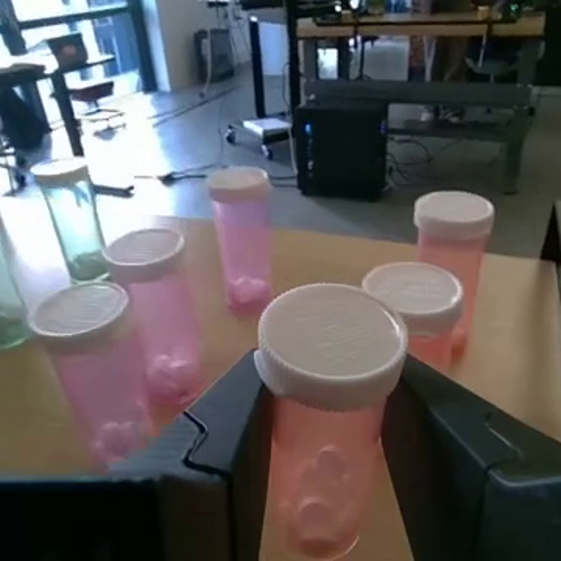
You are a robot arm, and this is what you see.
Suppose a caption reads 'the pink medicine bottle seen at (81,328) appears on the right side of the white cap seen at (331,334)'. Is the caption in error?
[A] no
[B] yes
[B] yes
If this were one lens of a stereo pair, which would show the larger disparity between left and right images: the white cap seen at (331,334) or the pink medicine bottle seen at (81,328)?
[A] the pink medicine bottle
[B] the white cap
[B] the white cap
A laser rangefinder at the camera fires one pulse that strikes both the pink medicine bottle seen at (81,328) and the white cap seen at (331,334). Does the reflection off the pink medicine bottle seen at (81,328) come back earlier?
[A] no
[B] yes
[A] no
